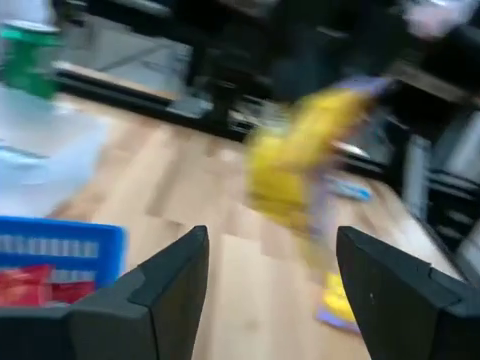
Tell me whether the blue basket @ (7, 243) is above or below the gripper axis in the wrist view, and how far. Use a full sentence. In the end effector frame, the vertical misalignment between the approach axis and the blue basket is 5.5 centimeters down.
depth of the blue basket
Use a full sentence. The image puts the blue basket at a depth of 21.4 centimeters.
How far do I shift left or right to line up with the blue basket? Use a full sentence. The horizontal offset in the image from the tool tip to the blue basket is 16.9 centimeters to the left.
